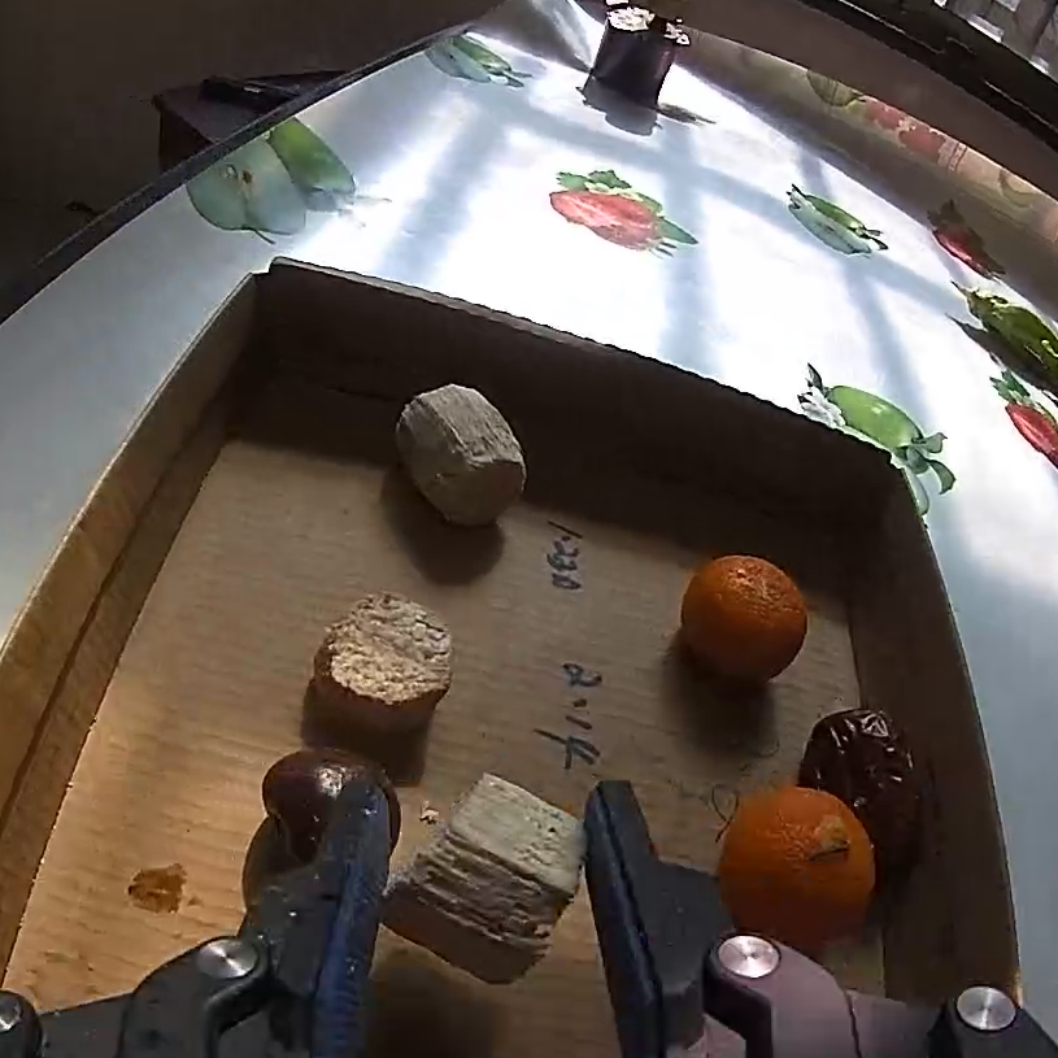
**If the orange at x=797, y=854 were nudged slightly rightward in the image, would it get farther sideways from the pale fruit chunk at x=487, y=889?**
yes

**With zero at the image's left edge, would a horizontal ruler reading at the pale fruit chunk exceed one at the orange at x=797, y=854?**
no

